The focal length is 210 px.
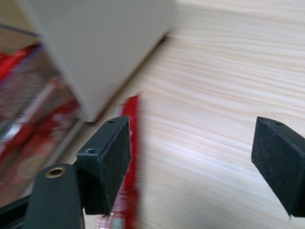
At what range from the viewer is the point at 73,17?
0.11m

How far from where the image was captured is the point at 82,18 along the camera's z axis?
0.12 meters

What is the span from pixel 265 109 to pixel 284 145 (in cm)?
10.2

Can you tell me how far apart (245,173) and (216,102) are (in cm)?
6.5

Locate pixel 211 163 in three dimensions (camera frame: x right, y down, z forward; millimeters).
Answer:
(41, 34, 141)

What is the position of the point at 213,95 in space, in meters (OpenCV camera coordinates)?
(0.054, -0.016, 0.179)

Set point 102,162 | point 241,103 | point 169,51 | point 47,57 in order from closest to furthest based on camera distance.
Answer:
point 102,162 → point 47,57 → point 241,103 → point 169,51

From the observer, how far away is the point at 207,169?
0.455 feet

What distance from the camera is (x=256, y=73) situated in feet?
0.62

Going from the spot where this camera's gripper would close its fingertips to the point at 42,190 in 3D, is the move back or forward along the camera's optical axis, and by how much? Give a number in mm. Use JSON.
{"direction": "back", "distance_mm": 52}

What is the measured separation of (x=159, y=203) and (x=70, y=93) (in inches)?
3.46

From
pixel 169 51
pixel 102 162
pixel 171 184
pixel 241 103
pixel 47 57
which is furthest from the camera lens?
pixel 169 51

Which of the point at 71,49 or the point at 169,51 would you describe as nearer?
the point at 71,49

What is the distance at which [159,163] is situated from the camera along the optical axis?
14.7 cm

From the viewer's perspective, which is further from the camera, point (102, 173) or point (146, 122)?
point (146, 122)

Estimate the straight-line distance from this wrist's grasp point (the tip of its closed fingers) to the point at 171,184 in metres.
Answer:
0.05

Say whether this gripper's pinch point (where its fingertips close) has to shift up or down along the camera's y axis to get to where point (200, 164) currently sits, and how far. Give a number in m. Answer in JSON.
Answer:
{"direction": "down", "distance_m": 0.028}

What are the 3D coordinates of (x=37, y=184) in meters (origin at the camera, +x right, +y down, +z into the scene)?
(-0.032, 0.020, 0.061)

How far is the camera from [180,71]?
0.671 feet

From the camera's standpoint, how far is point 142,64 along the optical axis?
218 mm

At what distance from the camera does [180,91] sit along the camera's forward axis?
0.19 meters

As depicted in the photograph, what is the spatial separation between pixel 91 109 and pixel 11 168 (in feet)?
0.18

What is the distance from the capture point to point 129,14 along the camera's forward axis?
153mm

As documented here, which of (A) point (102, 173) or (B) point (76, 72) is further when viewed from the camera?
(B) point (76, 72)

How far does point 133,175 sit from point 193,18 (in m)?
0.22

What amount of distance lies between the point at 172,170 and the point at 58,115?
8.1 cm

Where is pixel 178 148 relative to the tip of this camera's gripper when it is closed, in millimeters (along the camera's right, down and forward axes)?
(0, 18, 41)
